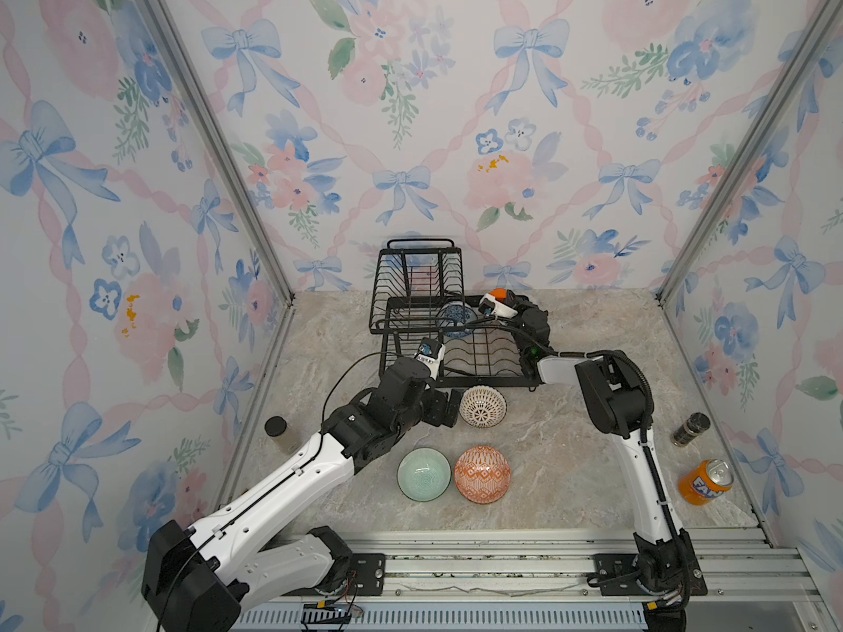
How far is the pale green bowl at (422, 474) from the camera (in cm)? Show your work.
Real size ~ 11.3 cm
Opposite edges: (403, 494), (442, 455)
Size in pixels = sqrt((442 - 403)**2 + (494 - 455)**2) = 55 px
Focal length ~ 390 px
Depth = focal length * real size / size in pixels = 390 * 11.3 / 55 = 80.1 cm
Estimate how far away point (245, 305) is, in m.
1.040
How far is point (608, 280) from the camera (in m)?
1.239
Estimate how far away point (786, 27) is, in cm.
75.0
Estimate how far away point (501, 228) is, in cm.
108.4
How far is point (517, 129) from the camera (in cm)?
89.6
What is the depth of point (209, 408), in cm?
88.8
